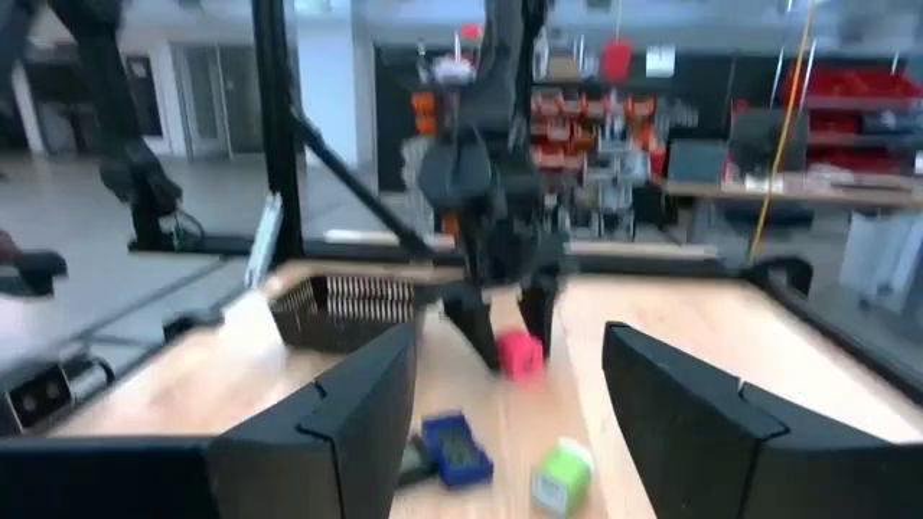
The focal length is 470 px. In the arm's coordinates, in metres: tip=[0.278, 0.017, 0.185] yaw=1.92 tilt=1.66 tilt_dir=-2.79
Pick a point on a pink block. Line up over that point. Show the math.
Pink block: at (517, 345)
Spot straight below the gripper: below the picture
Gap right in the picture ≈ 0.042 m
Gap up in the picture ≈ 0.309 m
Picture right, in the arm's axes = (cos(yaw), sin(yaw)) = (cos(1.92), sin(1.92)) = (-0.342, 0.940)
Picture up, in the arm's axes = (-sin(yaw), cos(yaw)) = (-0.940, -0.342)
Move = gap right × picture right + gap up × picture up = 0.042 × (-0.342, 0.940) + 0.309 × (-0.940, -0.342) = (-0.305, -0.066) m
New position = tip + move = (0.278, 0.017) + (-0.305, -0.066) = (-0.027, -0.049) m
Length of the move = √((-0.305)² + (-0.066)²) = 0.312 m
Lined up already (within 0.02 m)? 0.312 ≥ 0.02, so no
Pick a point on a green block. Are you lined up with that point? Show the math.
Green block: at (563, 475)
Spot straight below the gripper: below the picture
Gap right in the picture ≈ 0.056 m
Gap up in the picture ≈ 0.148 m
Picture right, in the arm's axes = (cos(yaw), sin(yaw)) = (cos(1.92), sin(1.92)) = (-0.342, 0.940)
Picture up, in the arm's axes = (-sin(yaw), cos(yaw)) = (-0.940, -0.342)
Move = gap right × picture right + gap up × picture up = 0.056 × (-0.342, 0.940) + 0.148 × (-0.940, -0.342) = (-0.158, 0.002) m
New position = tip + move = (0.278, 0.017) + (-0.158, 0.002) = (0.120, 0.019) m
Length of the move = √((-0.158)² + 0.002²) = 0.158 m
Lined up (within 0.02 m)? 0.158 ≥ 0.02, so no
